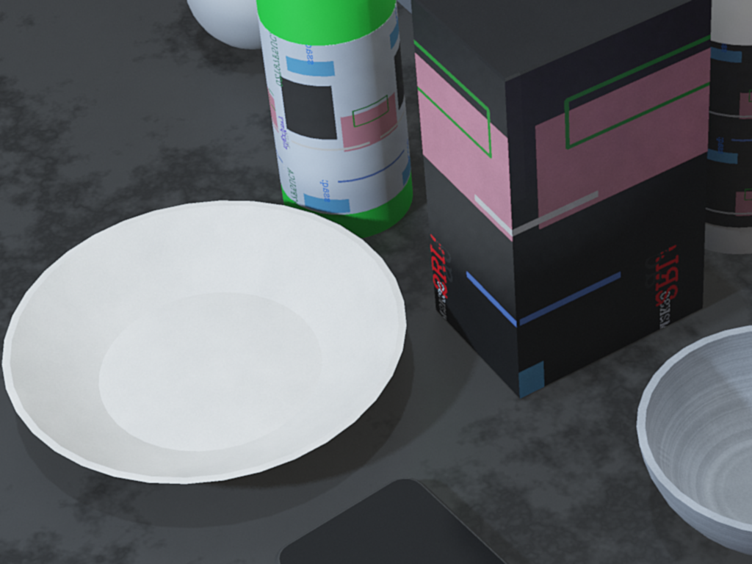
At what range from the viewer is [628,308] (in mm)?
901

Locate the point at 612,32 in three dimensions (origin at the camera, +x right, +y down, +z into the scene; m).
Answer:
(0.085, -0.090, 0.805)

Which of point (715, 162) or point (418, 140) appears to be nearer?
point (715, 162)

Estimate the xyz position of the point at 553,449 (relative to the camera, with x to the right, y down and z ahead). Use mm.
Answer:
(69, 66, 877)

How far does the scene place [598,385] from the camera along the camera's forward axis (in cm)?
90.1

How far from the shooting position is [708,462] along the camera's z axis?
2.817 ft

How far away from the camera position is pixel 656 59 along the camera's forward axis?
32.48 inches

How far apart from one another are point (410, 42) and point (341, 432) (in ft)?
0.85

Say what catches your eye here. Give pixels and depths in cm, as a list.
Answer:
- plate [204, 341]: 93.1 cm

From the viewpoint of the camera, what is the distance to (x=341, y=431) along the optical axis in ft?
2.93

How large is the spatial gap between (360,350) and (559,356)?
0.264ft

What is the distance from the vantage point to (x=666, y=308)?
91.5 centimetres

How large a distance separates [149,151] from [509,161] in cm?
26.8

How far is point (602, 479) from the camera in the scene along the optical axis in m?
0.86

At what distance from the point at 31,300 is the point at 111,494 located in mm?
99

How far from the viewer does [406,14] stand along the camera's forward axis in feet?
3.60

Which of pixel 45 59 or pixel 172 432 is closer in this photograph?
pixel 172 432

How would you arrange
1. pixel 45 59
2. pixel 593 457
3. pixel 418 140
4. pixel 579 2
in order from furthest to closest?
pixel 45 59 → pixel 418 140 → pixel 593 457 → pixel 579 2
